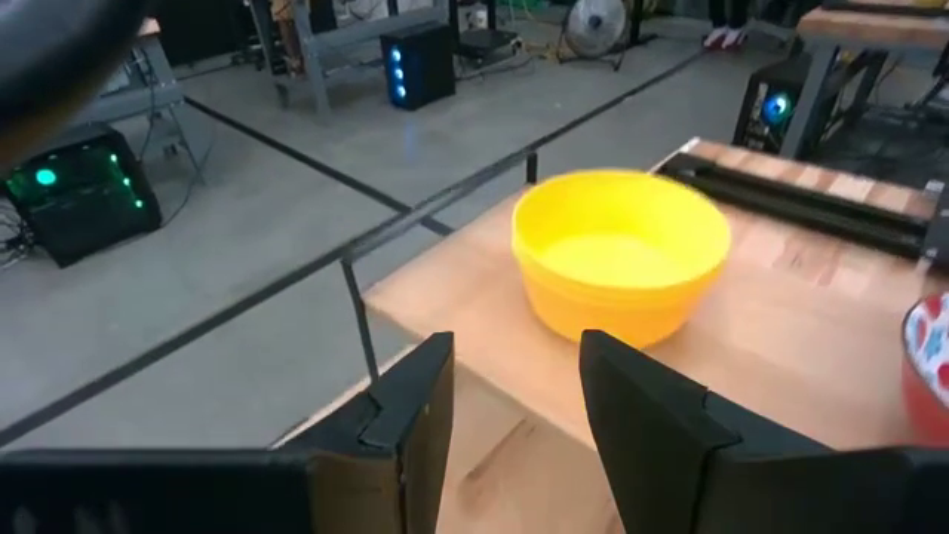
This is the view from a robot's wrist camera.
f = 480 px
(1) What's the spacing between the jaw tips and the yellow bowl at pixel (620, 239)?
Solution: 23.3 centimeters.
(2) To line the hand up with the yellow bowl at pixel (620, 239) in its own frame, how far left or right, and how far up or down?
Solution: 8.5 centimeters right; 3.4 centimeters down.
